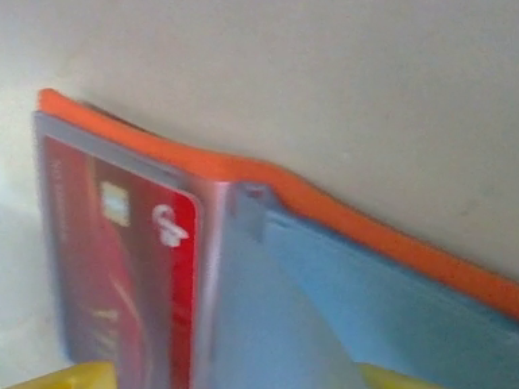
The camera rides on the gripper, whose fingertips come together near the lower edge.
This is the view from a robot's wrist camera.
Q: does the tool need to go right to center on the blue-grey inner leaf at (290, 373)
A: yes
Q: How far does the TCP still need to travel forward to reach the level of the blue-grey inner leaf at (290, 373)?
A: roughly 1.8 cm
